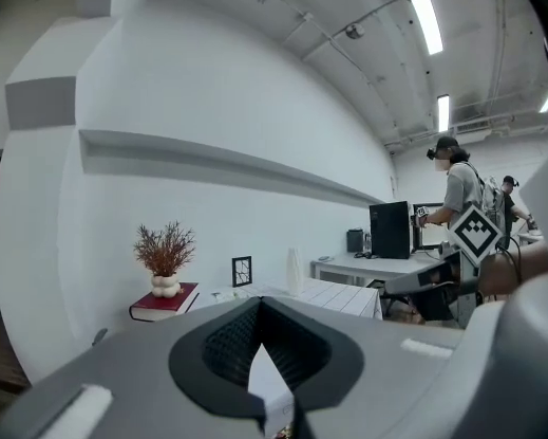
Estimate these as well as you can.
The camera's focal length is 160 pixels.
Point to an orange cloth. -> I can't see the orange cloth here.
Give the 3D distance separating the surface at <286, 205> and the surface at <373, 126>. Tell me briefly. -> 3.221m
Point to a pot, then give the depth in m. -> <165, 287>, 0.461m
Estimate depth: the surface at <245, 290>. Tell me briefly. -> 0.715m from the camera.
